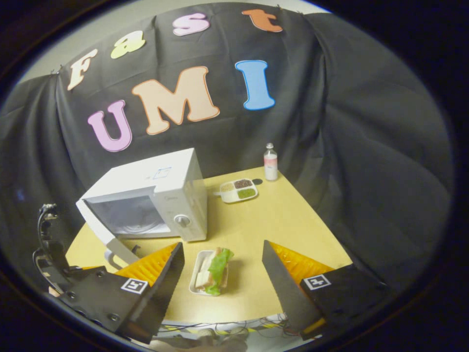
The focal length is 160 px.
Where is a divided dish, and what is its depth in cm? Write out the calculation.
Position in the image: (239, 189)
Edges: (218, 195), (256, 187)
Size in the image = √((256 - 218)² + (195 - 187)²) = 39 px
Real size ≈ 16.5 cm
Distance from the camera = focal length × real size / size in the image = 160 × 16.5 / 39 = 67.7 cm
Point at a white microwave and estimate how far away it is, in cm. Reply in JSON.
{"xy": [171, 183], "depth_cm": 37.5}
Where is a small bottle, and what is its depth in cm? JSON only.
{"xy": [270, 162], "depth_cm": 66.7}
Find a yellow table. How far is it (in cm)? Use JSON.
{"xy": [279, 220], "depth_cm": 48.6}
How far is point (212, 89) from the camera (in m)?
0.612
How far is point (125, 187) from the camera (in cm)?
40.4
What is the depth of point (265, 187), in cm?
67.5
